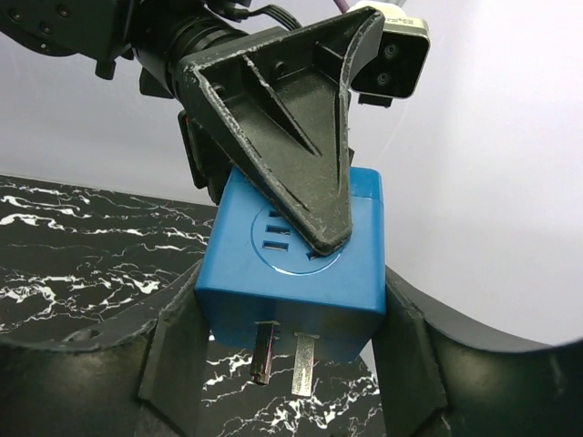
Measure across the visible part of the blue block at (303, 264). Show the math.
Physical span: about 5.8 cm
Opposite edges: (202, 267), (384, 263)
Span in pixels = sqrt((384 - 202)^2 + (267 - 263)^2) = 182 px
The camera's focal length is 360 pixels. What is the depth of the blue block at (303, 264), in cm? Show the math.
Distance = focal length * physical span / span in pixels = 360 * 5.8 / 182 = 11.5 cm
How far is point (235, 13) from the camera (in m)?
0.205
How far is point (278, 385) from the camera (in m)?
0.579
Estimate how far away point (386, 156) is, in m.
0.762
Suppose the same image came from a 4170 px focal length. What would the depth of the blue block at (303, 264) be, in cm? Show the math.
Distance = focal length * physical span / span in pixels = 4170 * 5.8 / 182 = 132.9 cm
